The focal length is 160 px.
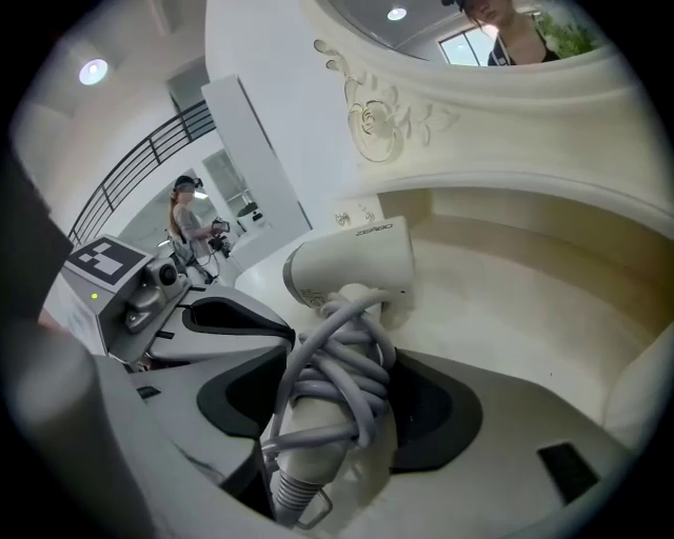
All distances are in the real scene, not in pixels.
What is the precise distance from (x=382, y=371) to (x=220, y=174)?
3.784 meters

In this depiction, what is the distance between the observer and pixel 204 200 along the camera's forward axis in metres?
2.348

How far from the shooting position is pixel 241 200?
2785 mm

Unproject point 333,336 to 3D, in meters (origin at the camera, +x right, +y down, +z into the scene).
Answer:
(-0.002, 0.034, 0.076)

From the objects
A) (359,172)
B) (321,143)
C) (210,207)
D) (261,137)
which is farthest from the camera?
(210,207)

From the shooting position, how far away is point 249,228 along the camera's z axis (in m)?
2.220

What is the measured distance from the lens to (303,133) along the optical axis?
0.451 meters

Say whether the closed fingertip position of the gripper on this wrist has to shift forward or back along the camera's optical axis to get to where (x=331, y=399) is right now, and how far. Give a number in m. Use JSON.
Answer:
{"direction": "back", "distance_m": 0.044}

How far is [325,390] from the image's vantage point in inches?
2.49

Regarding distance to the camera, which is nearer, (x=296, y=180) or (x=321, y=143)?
(x=321, y=143)

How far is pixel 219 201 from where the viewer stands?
249.0cm

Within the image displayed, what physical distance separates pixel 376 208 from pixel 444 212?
124 millimetres

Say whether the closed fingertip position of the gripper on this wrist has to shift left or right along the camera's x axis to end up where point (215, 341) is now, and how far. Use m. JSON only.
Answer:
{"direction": "left", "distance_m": 0.075}

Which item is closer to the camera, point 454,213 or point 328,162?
point 454,213

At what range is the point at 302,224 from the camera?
3.695 ft

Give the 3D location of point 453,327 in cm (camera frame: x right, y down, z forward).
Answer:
(8.7, 4.4, 9.8)

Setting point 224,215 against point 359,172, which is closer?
point 359,172

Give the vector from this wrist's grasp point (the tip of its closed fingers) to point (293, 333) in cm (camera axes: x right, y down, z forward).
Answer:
(-2.8, -0.1, 1.4)

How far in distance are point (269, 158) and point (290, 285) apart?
110.4 cm

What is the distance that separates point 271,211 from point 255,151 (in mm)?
412

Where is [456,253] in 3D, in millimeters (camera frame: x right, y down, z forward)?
(136, -17, 155)

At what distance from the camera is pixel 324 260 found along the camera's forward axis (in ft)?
0.373

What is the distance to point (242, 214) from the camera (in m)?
2.159

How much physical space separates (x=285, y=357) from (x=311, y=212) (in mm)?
970

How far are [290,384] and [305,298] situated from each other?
0.229ft

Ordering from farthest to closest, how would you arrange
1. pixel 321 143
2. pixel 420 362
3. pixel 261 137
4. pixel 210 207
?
pixel 210 207, pixel 261 137, pixel 321 143, pixel 420 362

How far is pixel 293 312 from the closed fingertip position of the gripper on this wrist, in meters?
0.100
